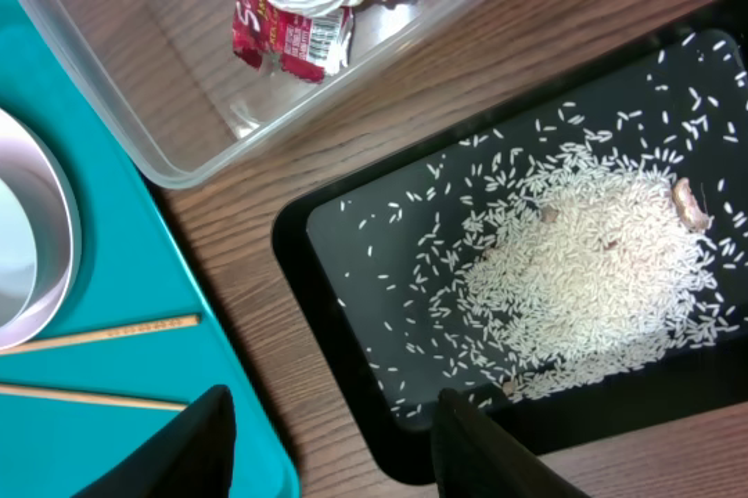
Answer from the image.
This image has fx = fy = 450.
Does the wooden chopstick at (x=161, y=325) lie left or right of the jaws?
Left.
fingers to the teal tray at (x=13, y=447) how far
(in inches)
16.1 in.
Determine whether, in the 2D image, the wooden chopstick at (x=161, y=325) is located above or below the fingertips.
Above.
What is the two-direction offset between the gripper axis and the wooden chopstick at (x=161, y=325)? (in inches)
4.8 in left and 4.5 in down.
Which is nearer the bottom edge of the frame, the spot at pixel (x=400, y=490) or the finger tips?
The spot at pixel (x=400, y=490).
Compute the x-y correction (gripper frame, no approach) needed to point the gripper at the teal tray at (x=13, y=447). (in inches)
10.6 in left and 9.4 in down.
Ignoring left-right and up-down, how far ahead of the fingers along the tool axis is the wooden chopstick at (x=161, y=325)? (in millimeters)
196 mm.
